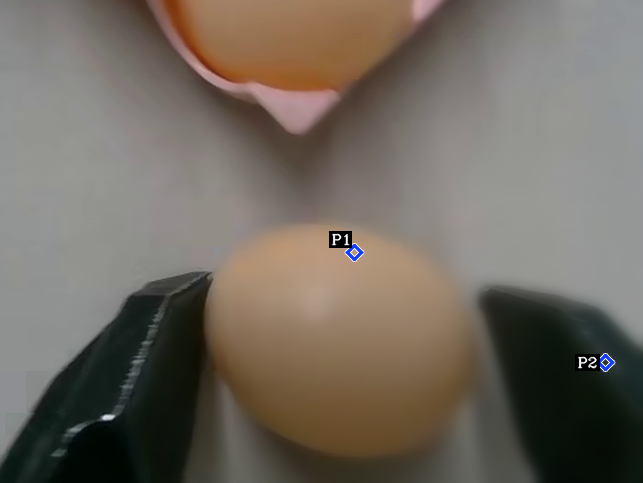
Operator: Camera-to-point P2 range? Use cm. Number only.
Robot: 6.5
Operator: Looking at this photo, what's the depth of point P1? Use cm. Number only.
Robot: 8.2
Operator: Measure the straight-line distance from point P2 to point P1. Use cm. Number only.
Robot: 3.8
